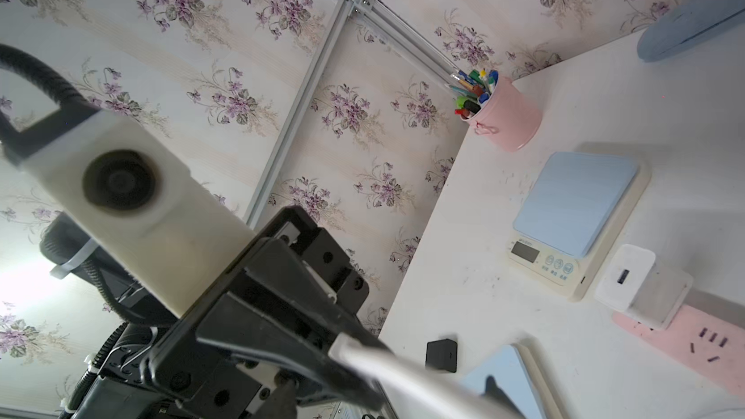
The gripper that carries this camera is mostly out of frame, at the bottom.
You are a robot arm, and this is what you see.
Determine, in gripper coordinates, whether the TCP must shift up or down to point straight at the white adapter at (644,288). down
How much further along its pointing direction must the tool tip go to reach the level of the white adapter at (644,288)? roughly 14.1 cm
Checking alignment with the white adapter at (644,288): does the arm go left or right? right
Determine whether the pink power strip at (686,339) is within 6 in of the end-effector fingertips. no
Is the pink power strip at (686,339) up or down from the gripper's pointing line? down
